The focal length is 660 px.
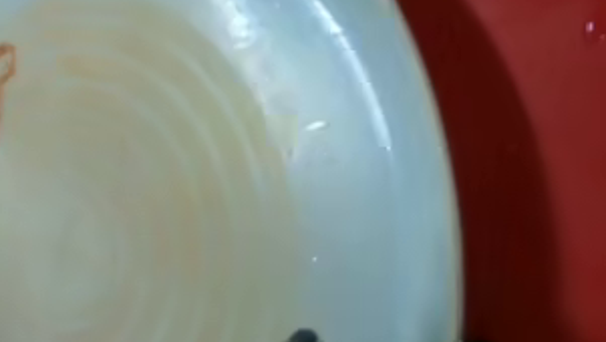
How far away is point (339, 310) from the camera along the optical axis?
0.380 ft

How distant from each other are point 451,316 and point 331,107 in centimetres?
4.1

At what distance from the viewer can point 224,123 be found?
0.412 ft

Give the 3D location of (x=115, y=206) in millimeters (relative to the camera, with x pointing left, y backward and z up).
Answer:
(37, -138, -7)

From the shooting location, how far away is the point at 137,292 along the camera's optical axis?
0.14 meters

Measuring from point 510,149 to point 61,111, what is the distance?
94 millimetres

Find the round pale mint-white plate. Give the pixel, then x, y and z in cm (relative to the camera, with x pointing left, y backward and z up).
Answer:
(95,224), at (4.2, -14.1, -1.1)

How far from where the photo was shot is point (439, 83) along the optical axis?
0.11 m

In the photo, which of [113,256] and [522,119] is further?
[113,256]

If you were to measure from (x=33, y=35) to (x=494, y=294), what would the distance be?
0.11m

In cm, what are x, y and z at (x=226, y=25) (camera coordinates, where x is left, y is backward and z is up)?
(1.4, -12.5, 2.8)

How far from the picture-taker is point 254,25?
12.2 cm

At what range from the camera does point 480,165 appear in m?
0.11

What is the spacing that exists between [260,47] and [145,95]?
1.07 inches

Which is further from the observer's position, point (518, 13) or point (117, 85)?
point (117, 85)

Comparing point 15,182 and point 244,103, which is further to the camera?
point 15,182

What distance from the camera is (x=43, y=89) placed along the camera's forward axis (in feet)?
0.48

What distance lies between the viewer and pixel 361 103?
4.42 inches
